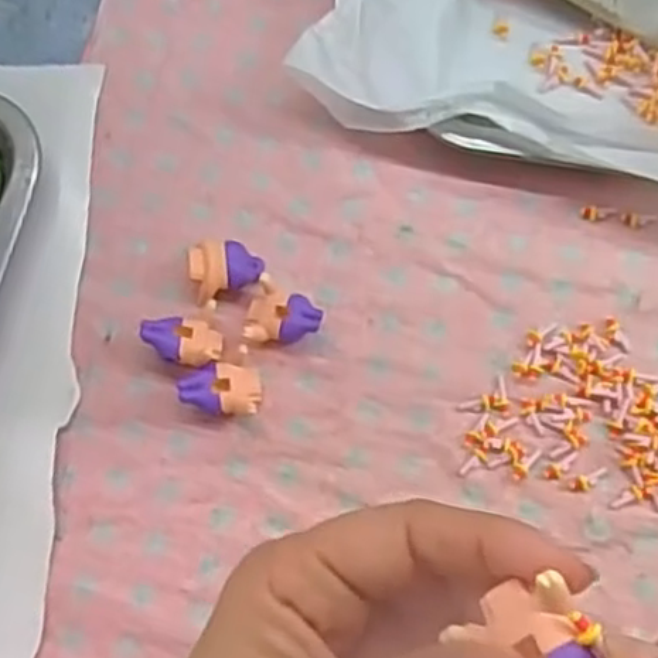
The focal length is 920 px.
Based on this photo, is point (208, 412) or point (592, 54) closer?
point (208, 412)

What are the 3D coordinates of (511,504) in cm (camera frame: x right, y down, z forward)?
(6.9, 6.6, 35.2)

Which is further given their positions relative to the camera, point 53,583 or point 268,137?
point 268,137

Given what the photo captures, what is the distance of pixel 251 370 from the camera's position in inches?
14.45

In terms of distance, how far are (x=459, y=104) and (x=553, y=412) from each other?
12.9 centimetres

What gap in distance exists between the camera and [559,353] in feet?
1.200

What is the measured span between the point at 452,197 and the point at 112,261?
0.480 feet

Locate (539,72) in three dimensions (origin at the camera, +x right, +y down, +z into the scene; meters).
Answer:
(0.092, -0.112, 0.400)

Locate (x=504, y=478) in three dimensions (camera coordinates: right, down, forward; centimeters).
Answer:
(6.7, 5.7, 35.4)

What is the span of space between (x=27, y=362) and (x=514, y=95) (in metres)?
0.223

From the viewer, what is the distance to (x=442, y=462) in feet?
1.172

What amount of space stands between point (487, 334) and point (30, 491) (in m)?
0.188

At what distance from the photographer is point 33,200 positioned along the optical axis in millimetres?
384

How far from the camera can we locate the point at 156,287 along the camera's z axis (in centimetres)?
38.7

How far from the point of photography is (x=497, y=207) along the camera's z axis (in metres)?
0.385

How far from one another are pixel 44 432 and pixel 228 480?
7.5 centimetres

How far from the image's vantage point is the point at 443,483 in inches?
13.99

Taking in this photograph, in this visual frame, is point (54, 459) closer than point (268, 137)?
Yes

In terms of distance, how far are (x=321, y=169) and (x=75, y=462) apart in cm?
15.8

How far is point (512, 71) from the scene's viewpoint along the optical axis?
0.398m

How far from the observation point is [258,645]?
0.207m
